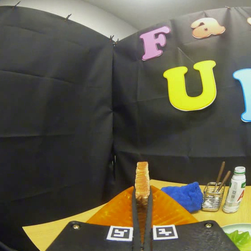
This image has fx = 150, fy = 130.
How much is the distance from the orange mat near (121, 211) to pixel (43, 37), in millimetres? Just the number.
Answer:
1057
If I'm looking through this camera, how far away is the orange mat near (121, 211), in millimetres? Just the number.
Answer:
91
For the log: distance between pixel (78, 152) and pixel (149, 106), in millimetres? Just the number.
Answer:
538
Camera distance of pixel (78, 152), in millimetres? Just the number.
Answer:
854
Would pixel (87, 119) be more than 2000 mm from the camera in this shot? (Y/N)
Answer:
N.
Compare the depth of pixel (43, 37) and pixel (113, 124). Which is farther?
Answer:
pixel (113, 124)
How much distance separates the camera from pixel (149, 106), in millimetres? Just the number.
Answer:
861
